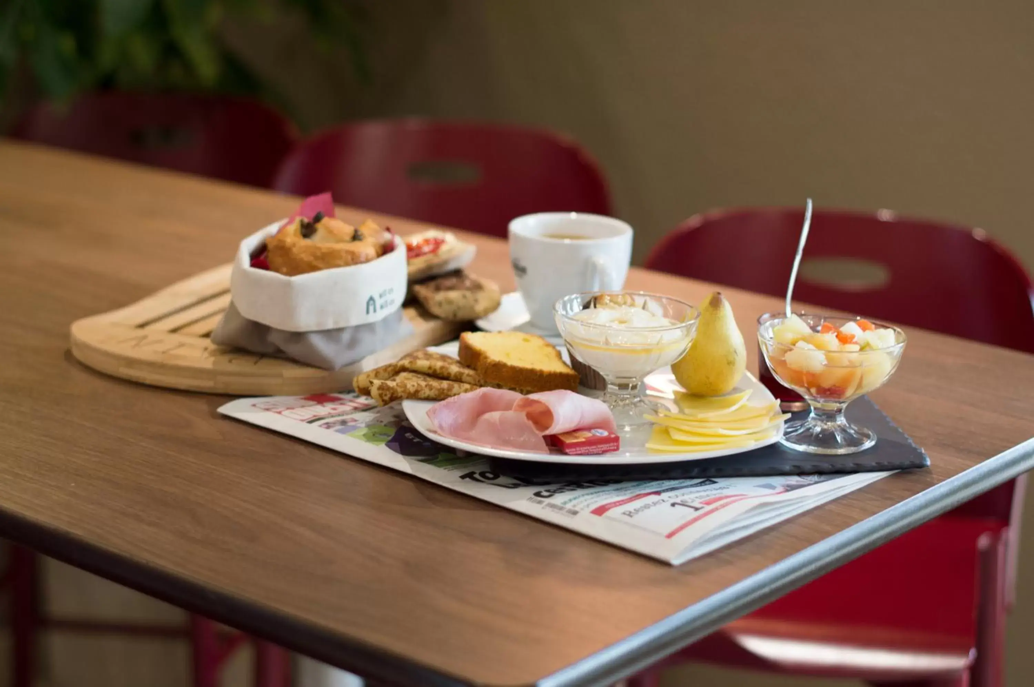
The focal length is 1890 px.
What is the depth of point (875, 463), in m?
1.18
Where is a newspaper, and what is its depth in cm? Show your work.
Position in the image: (571, 506)
Endpoints: (219, 408), (881, 475)
Apparent size = √((881 − 219)² + (475 − 408)²) = 665 px
Actual size ≈ 39.9 cm
Depth = focal length × actual size ÷ apparent size = 1890 × 39.9 ÷ 665 = 113.4 cm
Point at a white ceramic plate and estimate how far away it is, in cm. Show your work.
Position in the image: (629, 441)
Endpoints: (415, 426), (781, 426)
Apparent size = 781 − 415 = 366 px
Actual size ≈ 23.1 cm
Depth = focal length × actual size ÷ apparent size = 1890 × 23.1 ÷ 366 = 119.3 cm
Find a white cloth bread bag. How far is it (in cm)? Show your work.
Position in the image: (315, 304)
Endpoints: (226, 310), (400, 304)
Apparent size = √((400 − 226)² + (310 − 304)²) = 174 px
Actual size ≈ 11.8 cm
Depth = focal length × actual size ÷ apparent size = 1890 × 11.8 ÷ 174 = 128.2 cm
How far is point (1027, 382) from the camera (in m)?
1.39
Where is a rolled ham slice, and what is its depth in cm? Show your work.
Position in the image: (518, 417)
Endpoints: (429, 417), (611, 415)
Apparent size = √((611 − 429)² + (417 − 415)²) = 182 px
Actual size ≈ 11.2 cm
Depth = focal length × actual size ÷ apparent size = 1890 × 11.2 ÷ 182 = 116.3 cm
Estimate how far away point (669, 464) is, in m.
1.15
